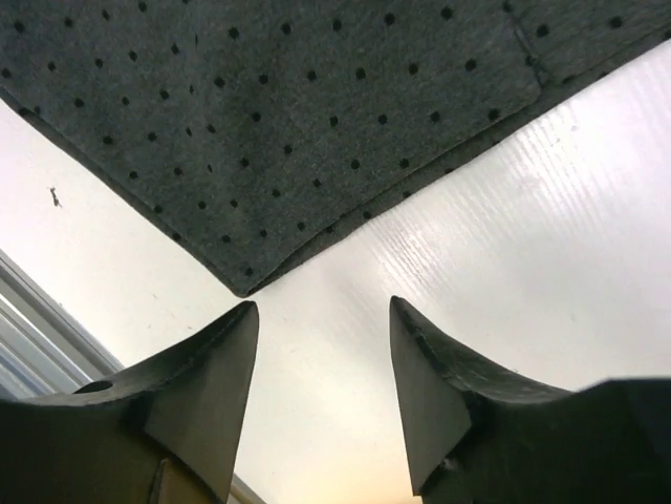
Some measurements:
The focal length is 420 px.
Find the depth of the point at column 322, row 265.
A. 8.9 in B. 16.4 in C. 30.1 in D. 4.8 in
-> A
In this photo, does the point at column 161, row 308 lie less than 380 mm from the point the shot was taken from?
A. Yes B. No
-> A
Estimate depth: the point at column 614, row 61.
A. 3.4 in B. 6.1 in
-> B
